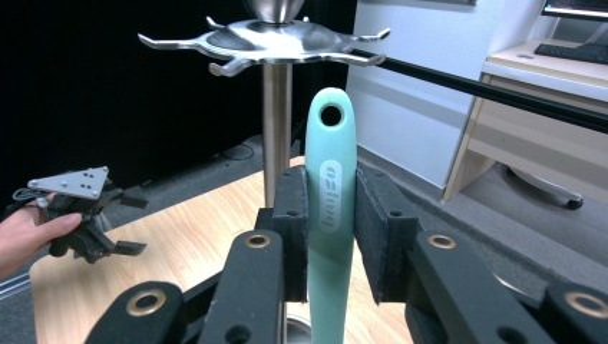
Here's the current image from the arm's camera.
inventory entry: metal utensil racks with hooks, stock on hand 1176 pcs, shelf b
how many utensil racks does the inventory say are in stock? 1176 pcs
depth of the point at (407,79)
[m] 1.55 m
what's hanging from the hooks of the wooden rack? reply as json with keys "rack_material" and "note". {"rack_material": "metal", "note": "the rack with the hooks is shiny silver metal, not wood"}
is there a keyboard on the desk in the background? yes, there's a dark keyboard on the desk at the upper right.
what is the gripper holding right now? a teal utensil handle
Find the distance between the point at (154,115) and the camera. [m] 1.48 m
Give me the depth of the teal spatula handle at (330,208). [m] 0.10 m
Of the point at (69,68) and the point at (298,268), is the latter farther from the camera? no
